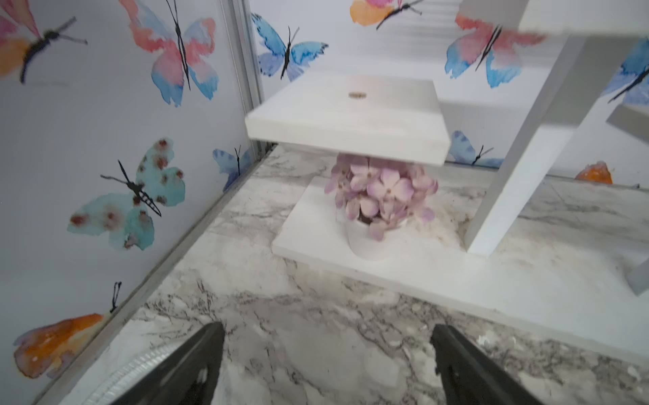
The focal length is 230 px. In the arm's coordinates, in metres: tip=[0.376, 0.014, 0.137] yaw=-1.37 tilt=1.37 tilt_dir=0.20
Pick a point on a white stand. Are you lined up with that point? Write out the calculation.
White stand: pixel (589, 59)
Spot straight below the gripper: below the picture
Offset right in the picture ~ 0.165 m
Offset up in the picture ~ 0.125 m
Picture right, in the arm's axes = (cos(yaw), sin(yaw)) = (cos(-1.37), sin(-1.37)) = (0.199, -0.980)
Picture up, in the arm's axes = (-sin(yaw), cos(yaw)) = (0.980, 0.199)
Move = offset right * picture right + offset up * picture up = 0.165 * (0.199, -0.980) + 0.125 * (0.980, 0.199) = (0.155, -0.137) m
Target = tip + move = (0.376, 0.014) + (0.155, -0.137) = (0.531, -0.123) m
Distance to move = sqrt(0.155**2 + (-0.137)**2) = 0.207 m
Lined up (within 0.02 m)? 0.207 >= 0.02, so no
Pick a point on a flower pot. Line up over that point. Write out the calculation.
Flower pot: pixel (375, 250)
Spot straight below the gripper: below the picture
Offset right in the picture ~ 0.052 m
Offset up in the picture ~ 0.118 m
Picture right, in the arm's axes = (cos(yaw), sin(yaw)) = (cos(-1.37), sin(-1.37)) = (0.199, -0.980)
Picture up, in the arm's axes = (-sin(yaw), cos(yaw)) = (0.980, 0.199)
Move = offset right * picture right + offset up * picture up = 0.052 * (0.199, -0.980) + 0.118 * (0.980, 0.199) = (0.126, -0.027) m
Target = tip + move = (0.376, 0.014) + (0.126, -0.027) = (0.502, -0.013) m
Distance to move = sqrt(0.126**2 + (-0.027)**2) = 0.129 m
Lined up before the move (within 0.02 m)? 0.129 >= 0.02, so no
